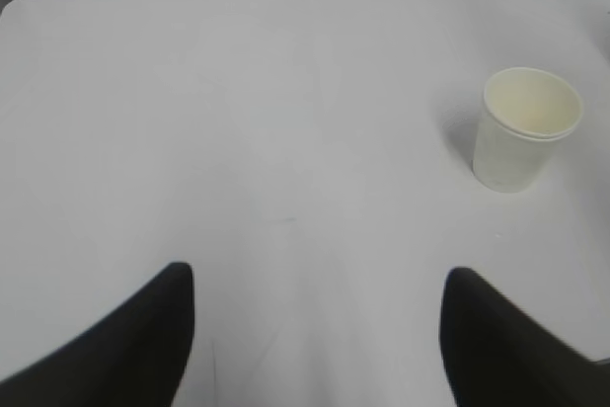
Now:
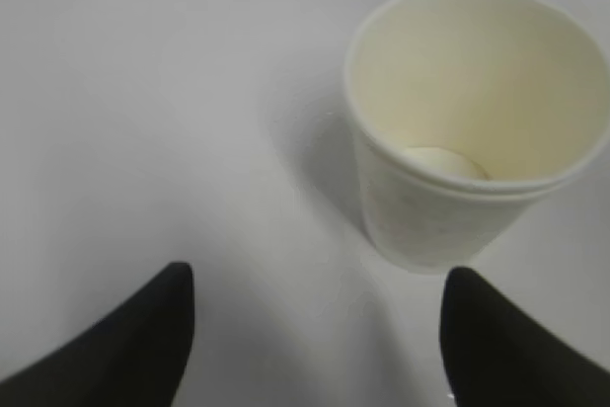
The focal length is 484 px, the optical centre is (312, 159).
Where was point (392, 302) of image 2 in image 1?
[483, 198]
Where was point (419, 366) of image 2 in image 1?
[488, 221]
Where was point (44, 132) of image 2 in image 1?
[337, 94]
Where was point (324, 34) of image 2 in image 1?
[481, 81]
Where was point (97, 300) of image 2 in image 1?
[356, 163]
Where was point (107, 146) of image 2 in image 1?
[364, 106]
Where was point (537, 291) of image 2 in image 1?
[552, 211]
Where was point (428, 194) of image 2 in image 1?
[511, 138]
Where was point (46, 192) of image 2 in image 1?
[337, 118]
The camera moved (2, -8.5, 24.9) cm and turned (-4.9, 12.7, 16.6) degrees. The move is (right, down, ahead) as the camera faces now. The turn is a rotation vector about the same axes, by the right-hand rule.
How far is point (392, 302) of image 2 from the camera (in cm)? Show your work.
Match in image 1: (483, 198)
Lens distortion: small
With the camera's turn undone = (483, 198) rotated by (4.9, -12.7, -16.6) degrees = (369, 123)
Shift in y = 123 − 302 = -179 px
Pixels from centre = 123 − 159 = -36 px
Depth = (focal length × move down − pixels from centre × move ahead) / shift = (484 × (-8.5) − (-36) × 24.9) / (-179) = (-4114 − (-896.4)) / (-179) = -3217.6 / (-179) = 18.0 cm
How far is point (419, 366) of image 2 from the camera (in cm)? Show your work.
Match in image 1: (488, 221)
Lens distortion: small
With the camera's turn undone = (488, 221) rotated by (4.9, -12.7, -16.6) degrees = (379, 143)
Shift in y = 143 − 366 = -223 px
Pixels from centre = 143 − 159 = -16 px
Depth = (focal length × move down − pixels from centre × move ahead) / shift = (484 × (-8.5) − (-16) × 24.9) / (-223) = (-4114 − (-398.4)) / (-223) = -3715.6 / (-223) = 16.7 cm
